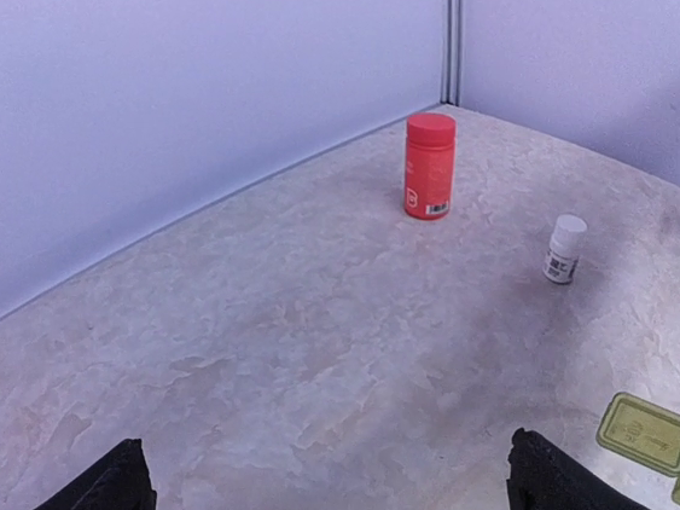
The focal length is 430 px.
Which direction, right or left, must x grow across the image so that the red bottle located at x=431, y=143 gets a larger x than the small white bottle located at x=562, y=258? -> Left.
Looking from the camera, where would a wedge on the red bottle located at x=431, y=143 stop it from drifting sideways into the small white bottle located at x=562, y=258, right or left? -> Right.
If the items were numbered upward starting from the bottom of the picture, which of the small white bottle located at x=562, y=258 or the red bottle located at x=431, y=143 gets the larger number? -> The red bottle.
